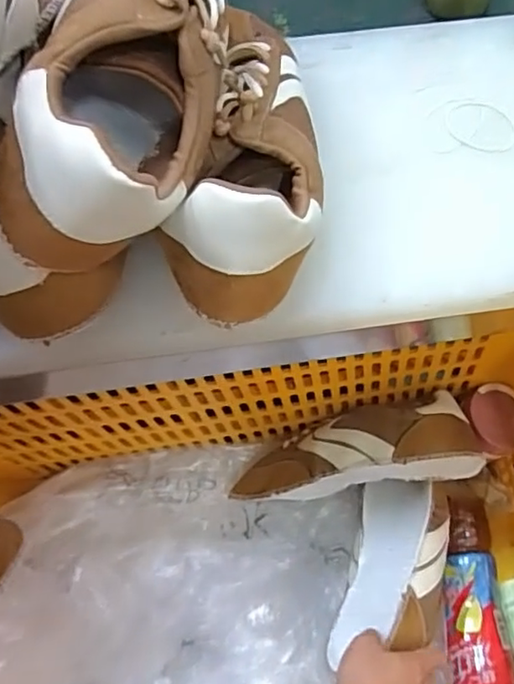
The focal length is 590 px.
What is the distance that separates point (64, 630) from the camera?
0.555 metres

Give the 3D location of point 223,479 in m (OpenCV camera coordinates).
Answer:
(-0.030, 0.140, 0.643)

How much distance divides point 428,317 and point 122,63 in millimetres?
212

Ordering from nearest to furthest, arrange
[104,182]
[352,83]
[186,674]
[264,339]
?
[104,182] < [264,339] < [352,83] < [186,674]

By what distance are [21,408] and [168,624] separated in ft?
0.752

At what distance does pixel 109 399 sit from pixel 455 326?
30.3cm

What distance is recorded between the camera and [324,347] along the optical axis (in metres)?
0.365

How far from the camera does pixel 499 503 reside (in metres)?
0.671

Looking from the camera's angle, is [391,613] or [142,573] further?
[142,573]

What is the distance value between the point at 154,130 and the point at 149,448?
378 mm

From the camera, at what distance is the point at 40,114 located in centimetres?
24.9

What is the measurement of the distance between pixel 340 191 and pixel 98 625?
0.429 m

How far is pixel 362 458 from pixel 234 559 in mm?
160

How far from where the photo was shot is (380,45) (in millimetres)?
429

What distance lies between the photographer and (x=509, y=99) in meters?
0.377

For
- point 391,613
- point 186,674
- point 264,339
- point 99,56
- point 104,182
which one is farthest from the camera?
point 186,674

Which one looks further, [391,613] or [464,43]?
[391,613]

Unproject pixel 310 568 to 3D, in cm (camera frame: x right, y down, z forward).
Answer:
(5.8, 22.2, 60.7)

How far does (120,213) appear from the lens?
0.252 metres

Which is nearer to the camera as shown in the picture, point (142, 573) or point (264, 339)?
point (264, 339)

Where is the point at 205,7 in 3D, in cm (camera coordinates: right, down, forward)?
(-2.6, -17.4, 29.7)

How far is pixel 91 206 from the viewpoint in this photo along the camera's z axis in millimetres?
244

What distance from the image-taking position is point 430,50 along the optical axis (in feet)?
1.372
